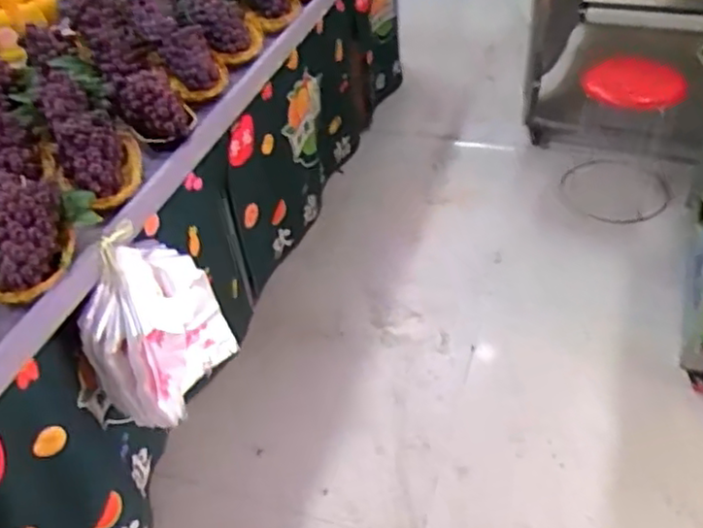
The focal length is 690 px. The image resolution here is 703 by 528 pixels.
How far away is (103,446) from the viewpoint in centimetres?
136.7

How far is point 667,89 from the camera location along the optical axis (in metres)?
2.02

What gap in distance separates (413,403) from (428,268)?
0.45 m

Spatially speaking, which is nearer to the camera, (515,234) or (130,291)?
(130,291)

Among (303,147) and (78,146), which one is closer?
(78,146)

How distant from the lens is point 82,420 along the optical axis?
132.8 cm

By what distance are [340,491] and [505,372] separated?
0.53 meters

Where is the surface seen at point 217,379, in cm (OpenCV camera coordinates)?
(-34.4, 29.6, 178.5)

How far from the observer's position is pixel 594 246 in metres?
2.11

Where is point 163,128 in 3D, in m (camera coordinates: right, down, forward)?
(-0.380, -0.274, 1.402)

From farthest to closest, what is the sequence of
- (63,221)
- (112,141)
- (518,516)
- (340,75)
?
(340,75), (518,516), (112,141), (63,221)

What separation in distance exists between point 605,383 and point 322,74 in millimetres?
1187

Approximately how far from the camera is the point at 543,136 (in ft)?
7.89

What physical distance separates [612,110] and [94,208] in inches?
60.42

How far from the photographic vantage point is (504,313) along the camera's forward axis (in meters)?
1.90

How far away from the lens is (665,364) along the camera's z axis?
1.75 m

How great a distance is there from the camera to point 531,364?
1794 millimetres

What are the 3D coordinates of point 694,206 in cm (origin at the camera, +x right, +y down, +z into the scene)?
(104.3, -17.6, 210.7)

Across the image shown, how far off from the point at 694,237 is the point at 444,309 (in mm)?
778

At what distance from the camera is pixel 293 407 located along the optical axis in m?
1.72

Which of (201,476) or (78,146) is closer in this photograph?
(78,146)

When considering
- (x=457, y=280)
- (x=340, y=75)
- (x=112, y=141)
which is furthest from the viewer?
(x=340, y=75)

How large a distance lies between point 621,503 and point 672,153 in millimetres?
1166
